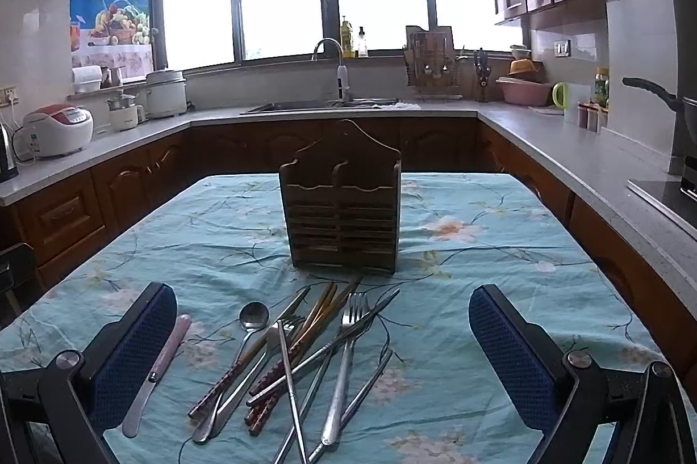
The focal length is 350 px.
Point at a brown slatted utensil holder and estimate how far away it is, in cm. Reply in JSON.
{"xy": [341, 185], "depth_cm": 42.6}
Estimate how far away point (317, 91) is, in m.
2.159
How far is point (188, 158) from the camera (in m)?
1.749
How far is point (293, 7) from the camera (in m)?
2.166
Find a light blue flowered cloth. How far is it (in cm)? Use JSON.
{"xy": [435, 446], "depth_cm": 19.5}
